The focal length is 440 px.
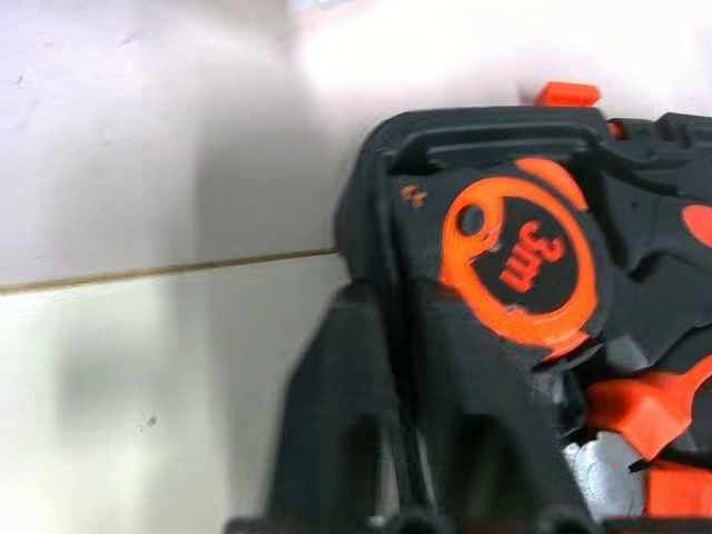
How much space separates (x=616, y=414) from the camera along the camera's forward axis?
0.368 feet

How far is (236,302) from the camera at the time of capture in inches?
4.86

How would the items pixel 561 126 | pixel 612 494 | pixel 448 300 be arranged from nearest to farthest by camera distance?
1. pixel 448 300
2. pixel 612 494
3. pixel 561 126

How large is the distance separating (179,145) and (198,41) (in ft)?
0.127

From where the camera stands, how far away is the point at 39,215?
0.114 m

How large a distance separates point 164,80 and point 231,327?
0.081m

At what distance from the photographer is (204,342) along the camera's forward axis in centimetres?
11.8

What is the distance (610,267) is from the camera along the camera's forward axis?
11.9 centimetres

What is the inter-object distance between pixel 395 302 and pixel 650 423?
0.247 feet

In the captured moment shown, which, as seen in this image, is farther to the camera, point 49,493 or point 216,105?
point 216,105

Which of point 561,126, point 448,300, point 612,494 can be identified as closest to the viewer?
point 448,300

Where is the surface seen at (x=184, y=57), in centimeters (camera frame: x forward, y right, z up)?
(13.9, -5.5, 6.9)

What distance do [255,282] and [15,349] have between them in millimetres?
60

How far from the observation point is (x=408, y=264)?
99mm

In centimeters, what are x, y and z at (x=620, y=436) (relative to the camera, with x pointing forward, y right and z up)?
(11.1, 6.7, -4.2)

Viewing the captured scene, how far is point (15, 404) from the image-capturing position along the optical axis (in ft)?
0.334

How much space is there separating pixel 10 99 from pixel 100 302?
6.4cm

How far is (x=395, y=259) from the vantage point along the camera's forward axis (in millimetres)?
100

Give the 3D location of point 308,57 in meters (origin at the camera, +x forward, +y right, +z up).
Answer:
(0.154, -0.017, 0.076)

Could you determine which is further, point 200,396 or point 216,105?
point 216,105

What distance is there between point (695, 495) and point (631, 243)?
7.0cm

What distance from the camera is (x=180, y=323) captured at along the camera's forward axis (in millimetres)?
117
